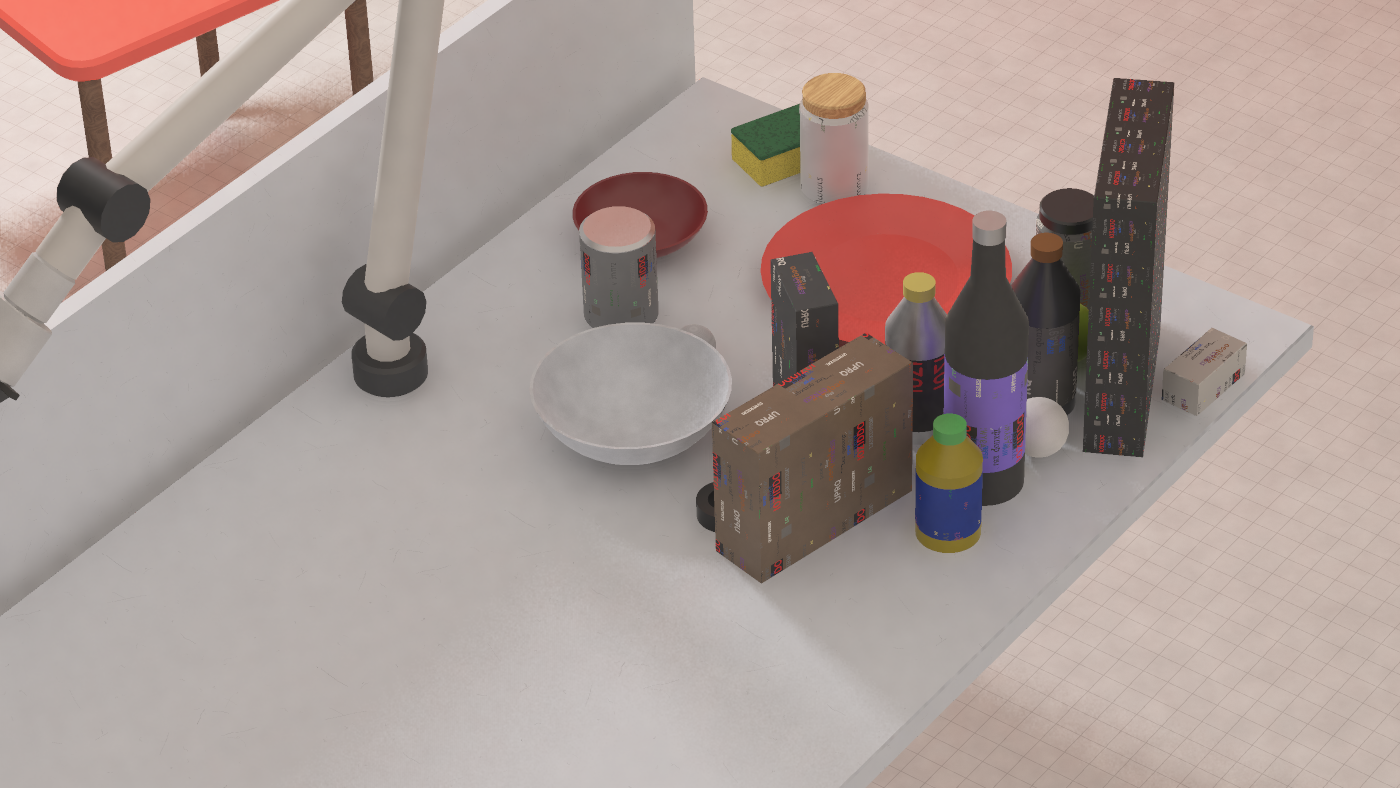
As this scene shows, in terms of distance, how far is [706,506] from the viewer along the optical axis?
3718 mm

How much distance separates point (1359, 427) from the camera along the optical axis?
4877 mm

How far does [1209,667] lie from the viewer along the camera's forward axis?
14.937 feet

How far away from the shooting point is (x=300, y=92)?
18.030 feet

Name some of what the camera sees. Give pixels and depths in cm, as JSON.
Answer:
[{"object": "box", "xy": [1127, 266], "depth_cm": 364.9}, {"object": "ball", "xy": [1045, 427], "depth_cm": 375.2}]

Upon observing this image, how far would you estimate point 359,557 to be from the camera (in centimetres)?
370.4

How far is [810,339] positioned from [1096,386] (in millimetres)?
270

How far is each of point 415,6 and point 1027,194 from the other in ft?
5.666

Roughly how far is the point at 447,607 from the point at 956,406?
1.637 feet

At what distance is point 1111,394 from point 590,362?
0.505 meters

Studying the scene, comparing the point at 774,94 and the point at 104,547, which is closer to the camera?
the point at 104,547

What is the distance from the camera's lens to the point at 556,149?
415.5cm

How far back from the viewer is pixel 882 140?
17.622 ft

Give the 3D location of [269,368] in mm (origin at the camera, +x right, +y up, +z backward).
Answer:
(-416, 25, -3886)

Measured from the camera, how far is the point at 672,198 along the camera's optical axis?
13.450ft

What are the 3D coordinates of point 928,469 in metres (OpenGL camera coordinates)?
(0.207, -0.068, -3.637)

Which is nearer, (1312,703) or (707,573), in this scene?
(707,573)

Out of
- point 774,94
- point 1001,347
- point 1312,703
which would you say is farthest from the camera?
point 774,94
